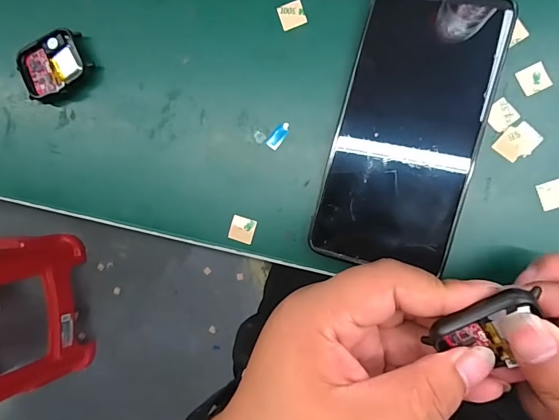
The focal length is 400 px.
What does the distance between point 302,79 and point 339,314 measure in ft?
0.49

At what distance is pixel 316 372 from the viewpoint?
0.523 feet

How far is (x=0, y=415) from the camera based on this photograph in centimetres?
110.0

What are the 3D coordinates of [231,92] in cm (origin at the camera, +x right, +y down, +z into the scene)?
(-3.1, -7.5, 24.7)

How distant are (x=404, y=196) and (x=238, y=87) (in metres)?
0.12

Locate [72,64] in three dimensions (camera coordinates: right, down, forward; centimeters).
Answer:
(-13.5, -9.5, 25.1)

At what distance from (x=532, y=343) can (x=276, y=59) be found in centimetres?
19.8

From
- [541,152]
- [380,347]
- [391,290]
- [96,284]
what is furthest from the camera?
[96,284]

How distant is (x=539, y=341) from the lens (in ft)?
0.51

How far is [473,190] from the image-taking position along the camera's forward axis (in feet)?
0.77

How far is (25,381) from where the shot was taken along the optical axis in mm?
837

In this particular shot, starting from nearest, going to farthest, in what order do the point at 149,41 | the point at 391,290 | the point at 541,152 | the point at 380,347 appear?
1. the point at 391,290
2. the point at 380,347
3. the point at 541,152
4. the point at 149,41

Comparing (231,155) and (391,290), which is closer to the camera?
(391,290)

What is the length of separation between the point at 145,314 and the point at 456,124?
99.1 cm

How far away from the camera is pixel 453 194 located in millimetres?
223

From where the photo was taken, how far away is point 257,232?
248mm

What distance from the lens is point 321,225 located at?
232mm

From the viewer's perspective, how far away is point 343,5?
0.24m

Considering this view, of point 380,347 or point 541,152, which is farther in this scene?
point 541,152

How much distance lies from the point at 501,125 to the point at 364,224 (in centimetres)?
9.7

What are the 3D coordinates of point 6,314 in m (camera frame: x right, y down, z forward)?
(-0.738, 0.281, 1.054)

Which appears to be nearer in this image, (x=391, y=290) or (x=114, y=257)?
(x=391, y=290)

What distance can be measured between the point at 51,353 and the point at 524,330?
3.174 ft
